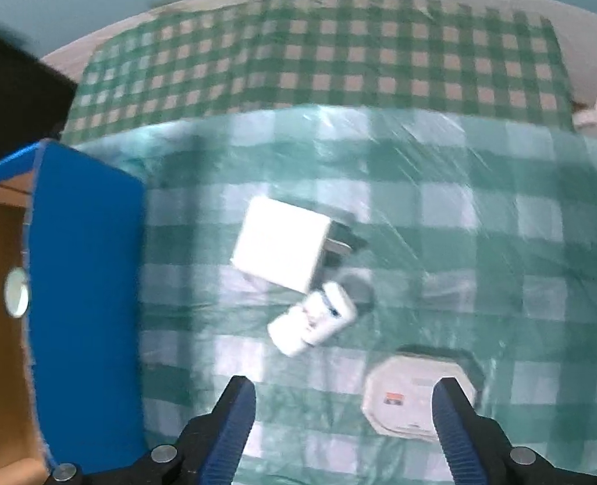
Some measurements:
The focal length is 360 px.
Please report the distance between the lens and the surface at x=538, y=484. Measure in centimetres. Roughly 5.0 centimetres.
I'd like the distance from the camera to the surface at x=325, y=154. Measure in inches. The depth is 9.4 inches.
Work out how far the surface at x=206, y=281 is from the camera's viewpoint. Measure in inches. 9.8 inches.
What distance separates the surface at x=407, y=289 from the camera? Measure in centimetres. Roughly 21.5 centimetres.
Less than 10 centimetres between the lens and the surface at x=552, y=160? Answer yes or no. no
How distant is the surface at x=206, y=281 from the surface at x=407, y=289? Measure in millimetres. Close to 138 millimetres.
